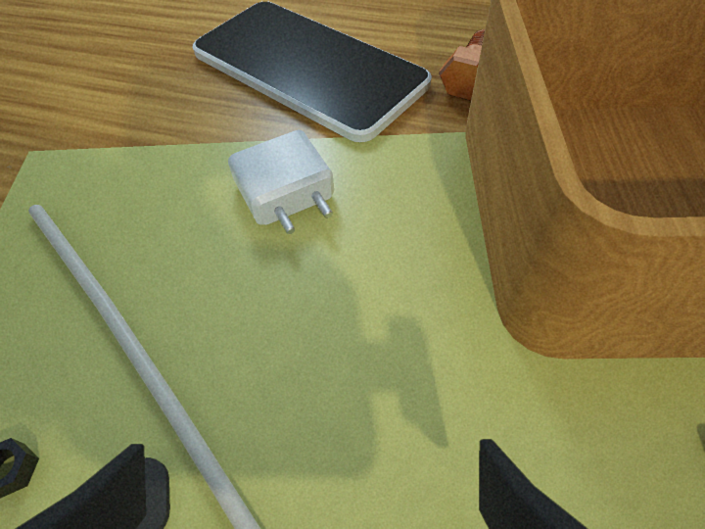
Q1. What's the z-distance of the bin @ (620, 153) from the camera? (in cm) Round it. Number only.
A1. 25

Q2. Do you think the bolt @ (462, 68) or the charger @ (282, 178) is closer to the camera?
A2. charger

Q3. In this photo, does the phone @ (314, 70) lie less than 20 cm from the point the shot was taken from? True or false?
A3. False.

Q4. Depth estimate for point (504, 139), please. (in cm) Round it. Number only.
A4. 19

